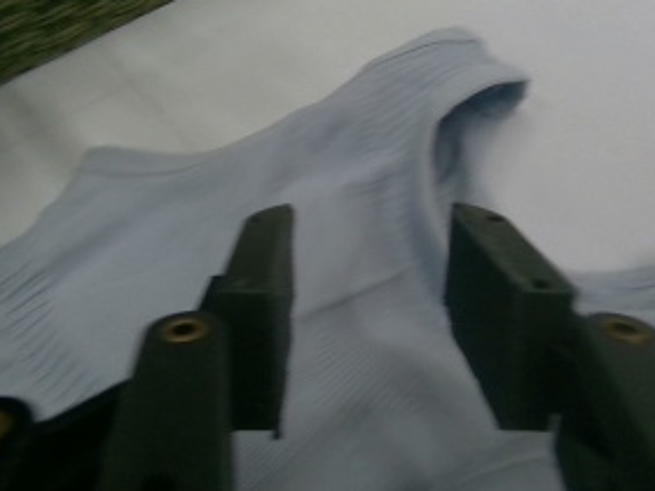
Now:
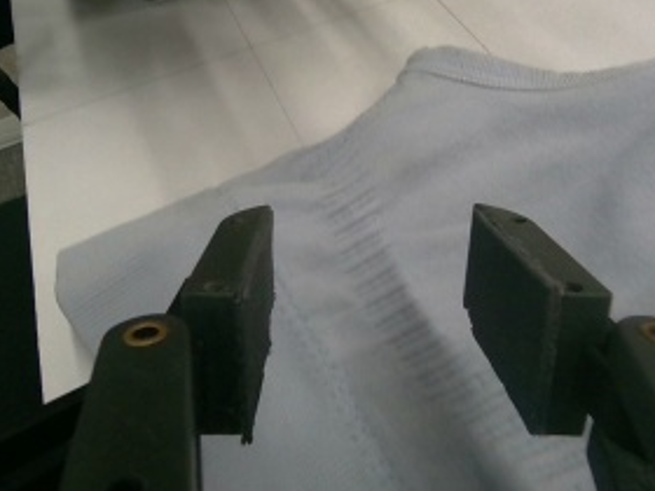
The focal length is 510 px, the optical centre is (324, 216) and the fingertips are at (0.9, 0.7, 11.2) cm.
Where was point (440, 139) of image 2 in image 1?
[97, 226]
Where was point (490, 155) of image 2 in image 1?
[139, 227]
